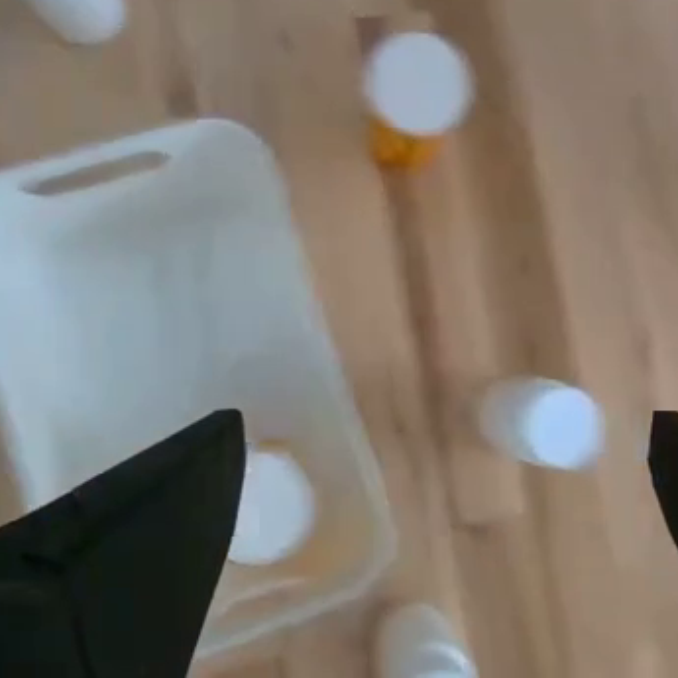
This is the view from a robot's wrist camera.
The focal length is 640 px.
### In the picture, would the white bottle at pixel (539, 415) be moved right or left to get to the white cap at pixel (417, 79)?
left

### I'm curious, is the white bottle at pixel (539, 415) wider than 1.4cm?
yes

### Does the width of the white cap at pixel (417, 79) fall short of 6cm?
yes

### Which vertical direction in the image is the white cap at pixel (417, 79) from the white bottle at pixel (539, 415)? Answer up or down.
up

